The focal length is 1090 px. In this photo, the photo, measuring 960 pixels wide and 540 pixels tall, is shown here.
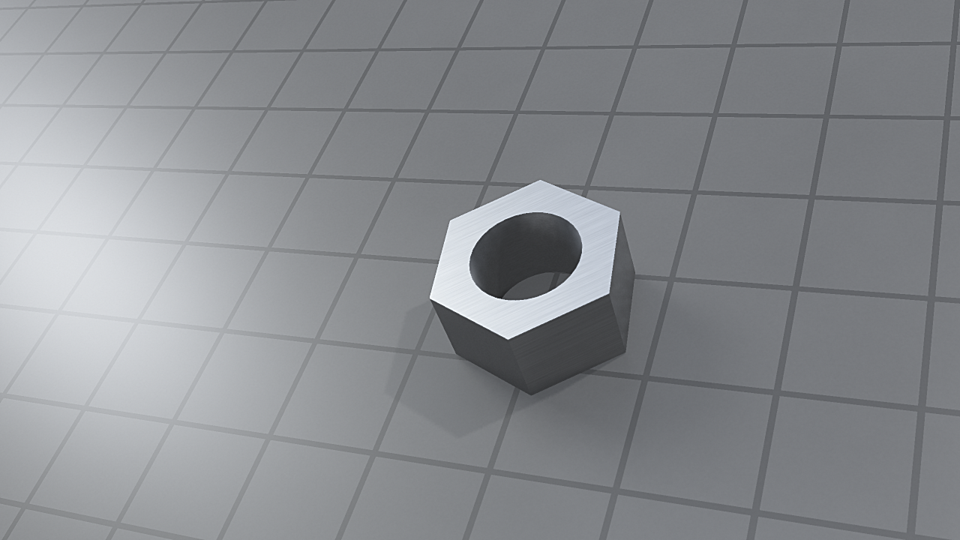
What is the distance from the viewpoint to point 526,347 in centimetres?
22.0

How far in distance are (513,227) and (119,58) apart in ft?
0.626

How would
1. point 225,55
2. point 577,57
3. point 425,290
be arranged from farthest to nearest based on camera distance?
point 225,55 → point 577,57 → point 425,290

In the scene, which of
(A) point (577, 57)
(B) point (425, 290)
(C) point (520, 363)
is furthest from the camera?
(A) point (577, 57)

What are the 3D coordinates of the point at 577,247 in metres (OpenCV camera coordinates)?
(0.021, -0.005, 0.239)

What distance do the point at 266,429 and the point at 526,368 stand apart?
0.063m

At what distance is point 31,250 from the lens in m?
0.311

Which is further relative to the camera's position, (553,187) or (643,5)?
(643,5)

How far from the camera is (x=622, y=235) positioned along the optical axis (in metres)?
0.233

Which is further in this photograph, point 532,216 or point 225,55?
point 225,55

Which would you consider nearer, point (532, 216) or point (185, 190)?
point (532, 216)

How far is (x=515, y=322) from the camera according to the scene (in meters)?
0.219

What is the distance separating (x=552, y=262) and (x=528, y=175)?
0.035 metres

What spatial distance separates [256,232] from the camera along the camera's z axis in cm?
29.0

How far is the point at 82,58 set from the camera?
37.3 cm

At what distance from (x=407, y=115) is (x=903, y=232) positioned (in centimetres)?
13.7

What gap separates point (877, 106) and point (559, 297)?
0.098 metres

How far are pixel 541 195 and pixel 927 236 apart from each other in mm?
82

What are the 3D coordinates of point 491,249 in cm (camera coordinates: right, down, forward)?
(0.3, -0.5, 24.2)

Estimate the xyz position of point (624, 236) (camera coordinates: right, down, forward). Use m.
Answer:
(0.031, -0.007, 0.235)

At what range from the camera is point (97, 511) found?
0.243 m

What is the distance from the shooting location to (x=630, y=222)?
0.256 meters

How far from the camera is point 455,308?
0.226m
